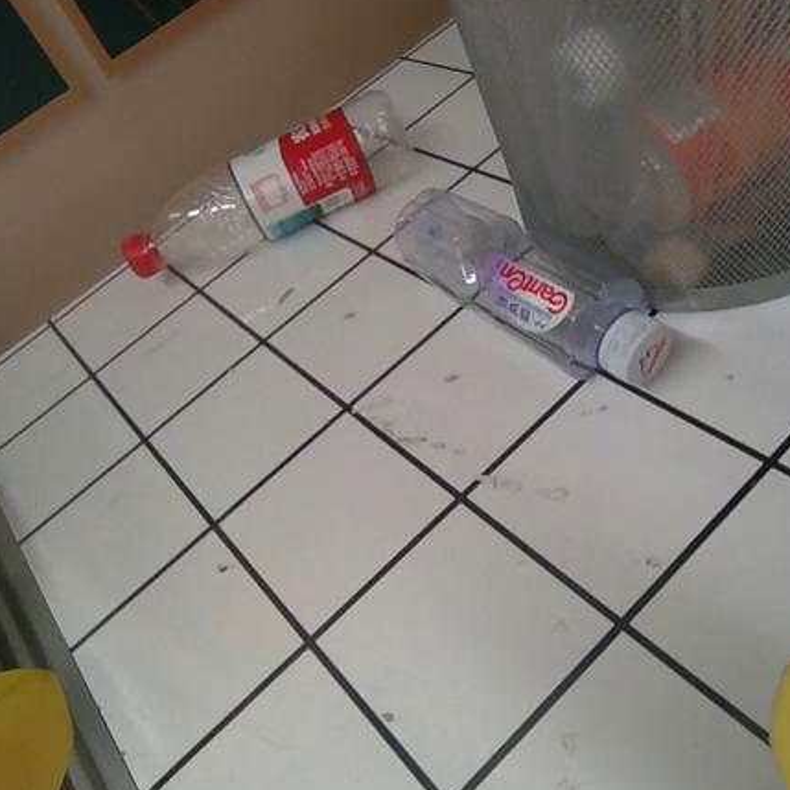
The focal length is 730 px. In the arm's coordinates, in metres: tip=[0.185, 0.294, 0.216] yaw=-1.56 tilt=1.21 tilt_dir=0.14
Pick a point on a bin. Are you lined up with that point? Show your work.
Bin: at (720, 139)
Going straight down, the gripper lands: below the picture
Offset right in the picture ≈ 0.108 m
Offset up in the picture ≈ 0.257 m
Picture right, in the arm's axes = (cos(yaw), sin(yaw)) = (cos(-1.56), sin(-1.56)) = (0.011, -1.000)
Picture up, in the arm's axes = (-sin(yaw), cos(yaw)) = (1.000, 0.011)
Move = offset right × picture right + offset up × picture up = 0.108 × (0.011, -1.000) + 0.257 × (1.000, 0.011) = (0.258, -0.105) m
Target = tip + move = (0.185, 0.294) + (0.258, -0.105) = (0.443, 0.189) m
Distance to move = √(0.258² + (-0.105)²) = 0.279 m
Lined up (within 0.02 m)? 0.279 ≥ 0.02, so no
